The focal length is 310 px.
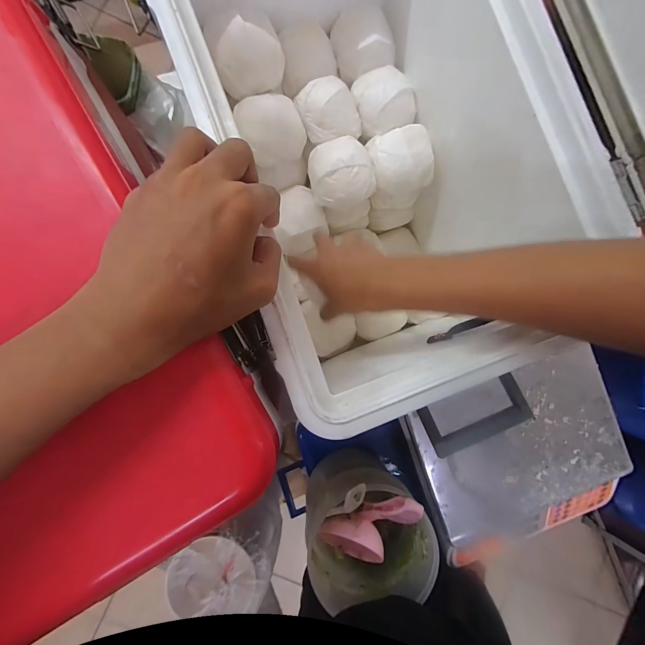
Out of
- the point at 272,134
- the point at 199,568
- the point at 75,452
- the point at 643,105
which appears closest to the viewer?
the point at 75,452

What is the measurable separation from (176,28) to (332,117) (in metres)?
0.191

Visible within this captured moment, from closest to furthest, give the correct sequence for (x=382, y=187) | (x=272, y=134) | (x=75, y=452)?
(x=75, y=452), (x=272, y=134), (x=382, y=187)

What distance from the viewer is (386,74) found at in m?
0.389

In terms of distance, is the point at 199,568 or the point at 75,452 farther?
the point at 199,568

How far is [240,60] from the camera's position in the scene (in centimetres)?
33.9

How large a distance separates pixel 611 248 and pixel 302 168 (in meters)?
0.356

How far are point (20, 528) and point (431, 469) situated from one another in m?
0.461

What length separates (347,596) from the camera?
1.307ft

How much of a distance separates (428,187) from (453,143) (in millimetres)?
78

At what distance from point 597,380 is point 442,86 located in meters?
0.498

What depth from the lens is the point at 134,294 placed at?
0.482ft

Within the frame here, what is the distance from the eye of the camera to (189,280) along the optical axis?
15.3cm

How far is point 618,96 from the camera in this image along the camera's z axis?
0.248m

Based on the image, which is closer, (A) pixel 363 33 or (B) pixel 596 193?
(B) pixel 596 193

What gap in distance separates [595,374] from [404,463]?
350 millimetres

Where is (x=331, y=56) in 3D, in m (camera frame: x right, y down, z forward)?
(0.013, -0.352, 0.405)

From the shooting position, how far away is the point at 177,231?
0.149m

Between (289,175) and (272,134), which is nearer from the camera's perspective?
(272,134)

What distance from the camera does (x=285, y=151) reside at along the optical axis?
0.387m

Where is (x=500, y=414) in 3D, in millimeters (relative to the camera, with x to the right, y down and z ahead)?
(174, 90, 298)

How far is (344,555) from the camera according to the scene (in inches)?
18.79

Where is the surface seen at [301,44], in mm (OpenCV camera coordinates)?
(-26, -347, 381)
